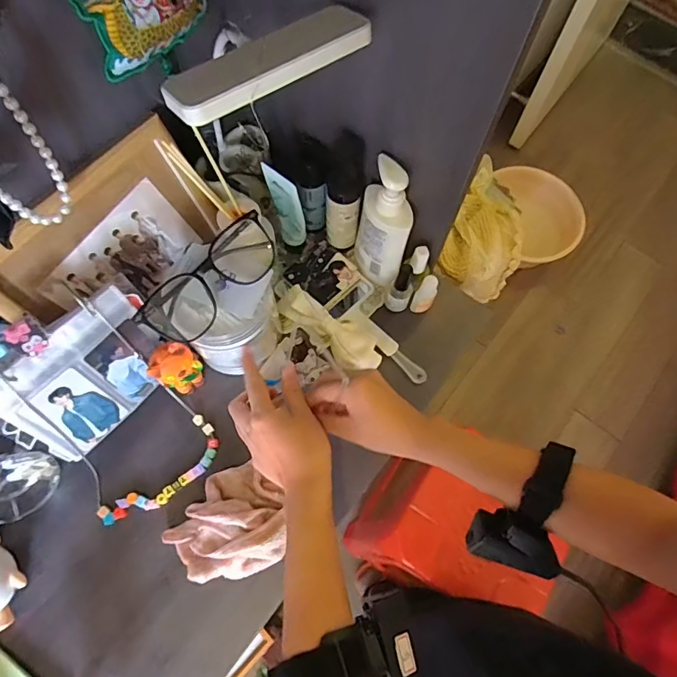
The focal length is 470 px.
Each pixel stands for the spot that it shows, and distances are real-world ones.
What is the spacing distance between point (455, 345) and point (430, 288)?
0.962m

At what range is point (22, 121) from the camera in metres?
0.314

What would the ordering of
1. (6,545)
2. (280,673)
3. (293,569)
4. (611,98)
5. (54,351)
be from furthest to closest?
(611,98)
(6,545)
(54,351)
(293,569)
(280,673)

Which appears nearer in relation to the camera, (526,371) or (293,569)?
(293,569)

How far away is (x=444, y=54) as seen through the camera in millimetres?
323

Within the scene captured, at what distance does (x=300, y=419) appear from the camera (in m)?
0.400

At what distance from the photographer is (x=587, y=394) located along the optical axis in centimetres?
133.7

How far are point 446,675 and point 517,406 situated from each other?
974mm

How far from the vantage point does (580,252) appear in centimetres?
143.6

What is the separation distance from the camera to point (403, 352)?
0.528 meters

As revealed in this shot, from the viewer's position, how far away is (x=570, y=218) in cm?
140.0

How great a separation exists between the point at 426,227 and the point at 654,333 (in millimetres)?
1277

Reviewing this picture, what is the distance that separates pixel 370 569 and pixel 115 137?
1.030m

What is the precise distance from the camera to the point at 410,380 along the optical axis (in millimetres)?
522

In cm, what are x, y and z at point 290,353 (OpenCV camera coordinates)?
(-5.3, 1.6, 51.0)

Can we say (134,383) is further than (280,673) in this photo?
Yes

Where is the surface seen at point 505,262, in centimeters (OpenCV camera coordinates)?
(37.5, -17.1, 104.5)

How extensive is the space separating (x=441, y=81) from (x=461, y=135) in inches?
1.89

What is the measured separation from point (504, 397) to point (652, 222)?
69.2 cm

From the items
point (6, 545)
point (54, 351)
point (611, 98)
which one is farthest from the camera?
point (611, 98)

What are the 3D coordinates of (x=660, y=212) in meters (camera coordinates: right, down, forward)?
(0.954, -0.374, 1.382)

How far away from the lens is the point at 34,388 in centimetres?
39.9
